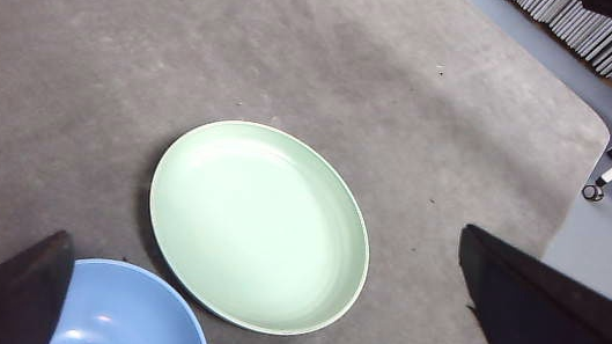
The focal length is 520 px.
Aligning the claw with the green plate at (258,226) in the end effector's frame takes 1.0 centimetres left and 18.1 centimetres down.
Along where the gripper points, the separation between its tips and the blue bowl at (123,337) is 17.4 centimetres.
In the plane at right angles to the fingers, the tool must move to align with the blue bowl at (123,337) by 9.9 centimetres left and 19.2 centimetres down.
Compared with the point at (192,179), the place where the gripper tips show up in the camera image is lower.
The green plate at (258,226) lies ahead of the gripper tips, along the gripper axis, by 29.4 centimetres.
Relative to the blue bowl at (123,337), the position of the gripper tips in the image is higher.
